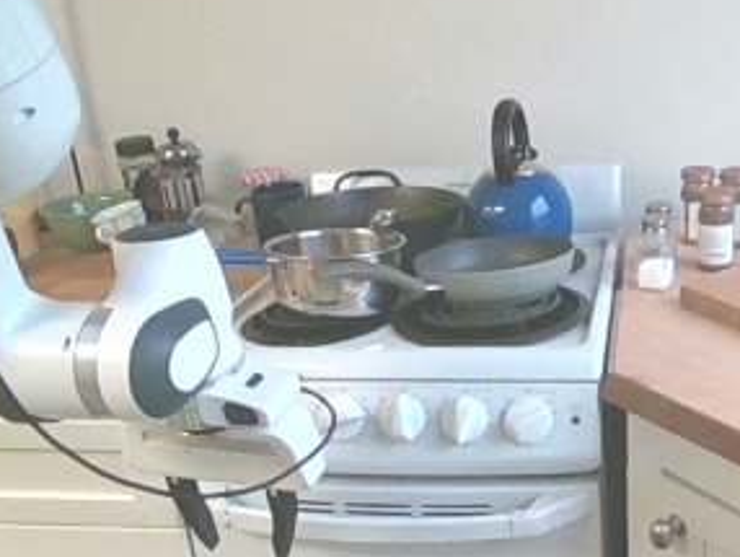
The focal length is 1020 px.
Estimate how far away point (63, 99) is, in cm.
65.4
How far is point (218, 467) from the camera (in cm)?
95.4
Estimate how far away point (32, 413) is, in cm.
81.5
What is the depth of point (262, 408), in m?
0.883
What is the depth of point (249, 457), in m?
0.932
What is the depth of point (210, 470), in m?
0.959
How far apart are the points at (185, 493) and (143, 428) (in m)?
0.081
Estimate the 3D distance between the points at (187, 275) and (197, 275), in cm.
1.1
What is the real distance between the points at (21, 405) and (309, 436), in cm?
24.1
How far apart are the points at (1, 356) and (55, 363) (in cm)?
4.7
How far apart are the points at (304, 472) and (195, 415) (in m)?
0.108
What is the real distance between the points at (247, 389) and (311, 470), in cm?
9.5
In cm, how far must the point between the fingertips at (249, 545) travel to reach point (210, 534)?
4.1
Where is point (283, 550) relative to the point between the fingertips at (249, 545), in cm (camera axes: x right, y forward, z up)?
3.9, -3.1, 0.1
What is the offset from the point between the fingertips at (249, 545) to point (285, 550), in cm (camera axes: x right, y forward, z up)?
4.2, -3.2, 0.2
